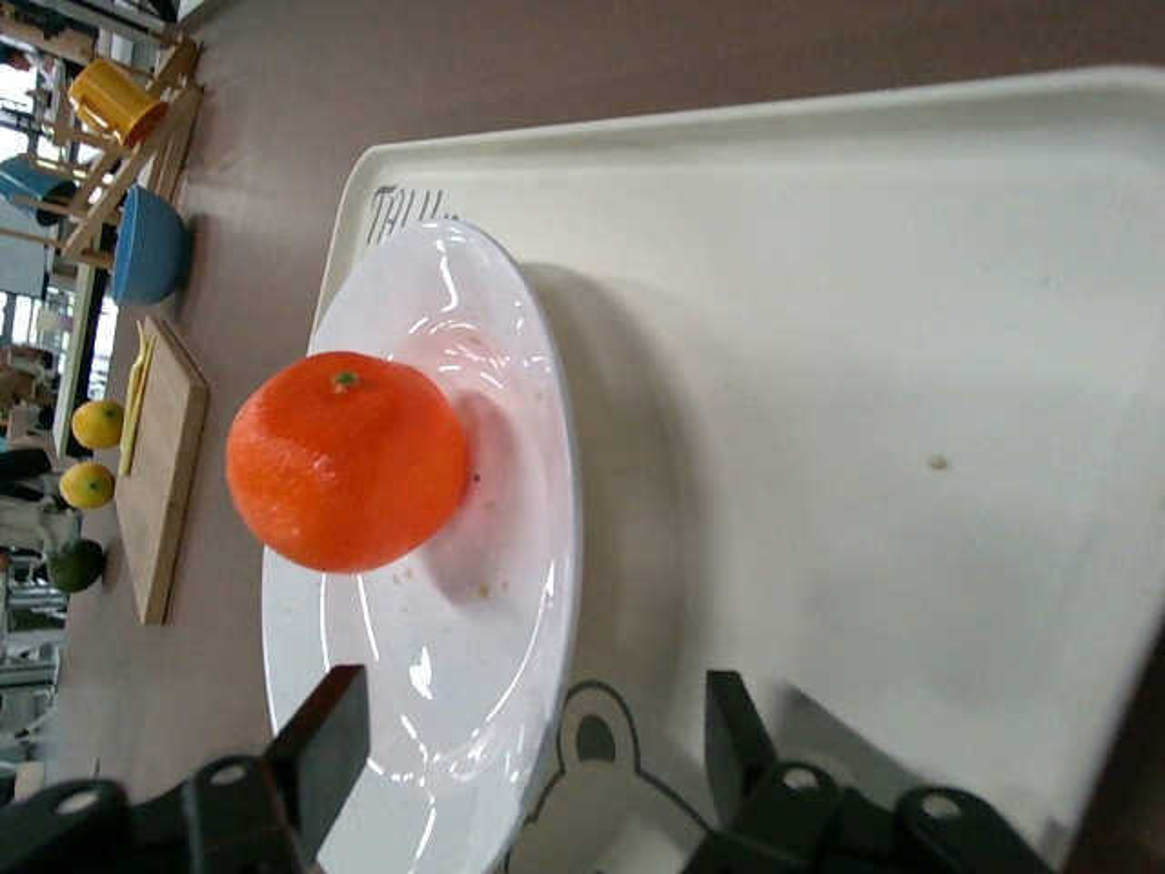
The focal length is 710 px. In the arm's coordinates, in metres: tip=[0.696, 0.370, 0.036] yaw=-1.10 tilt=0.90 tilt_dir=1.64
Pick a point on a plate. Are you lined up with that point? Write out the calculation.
Plate: at (517, 545)
Going straight down, the gripper lands at: (639, 681)
Gap right in the image ≈ -0.043 m
Gap up in the image ≈ 0.037 m
Image right, in the arm's axes = (cos(yaw), sin(yaw)) = (cos(-1.10), sin(-1.10)) = (0.454, -0.891)
Image up, in the arm's axes = (-sin(yaw), cos(yaw)) = (0.891, 0.454)
Move = gap right × image right + gap up × image up = -0.043 × (0.454, -0.891) + 0.037 × (0.891, 0.454) = (0.013, 0.055) m
Goal = tip + move = (0.696, 0.370) + (0.013, 0.055) = (0.709, 0.425) m
Distance to move = √(0.013² + 0.055²) = 0.057 m
Lined up (within 0.02 m)? 0.057 ≥ 0.02, so no
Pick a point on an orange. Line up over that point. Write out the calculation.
Orange: at (346, 463)
Going straight down, the gripper lands at: (639, 681)
Gap right in the image ≈ -0.057 m
Gap up in the image ≈ 0.060 m
Image right, in the arm's axes = (cos(yaw), sin(yaw)) = (cos(-1.10), sin(-1.10)) = (0.454, -0.891)
Image up, in the arm's axes = (-sin(yaw), cos(yaw)) = (0.891, 0.454)
Move = gap right × image right + gap up × image up = -0.057 × (0.454, -0.891) + 0.060 × (0.891, 0.454) = (0.028, 0.078) m
Goal = tip + move = (0.696, 0.370) + (0.028, 0.078) = (0.724, 0.448) m
Distance to move = √(0.028² + 0.078²) = 0.083 m
Lined up before moving (within 0.02 m)? 0.083 ≥ 0.02, so no
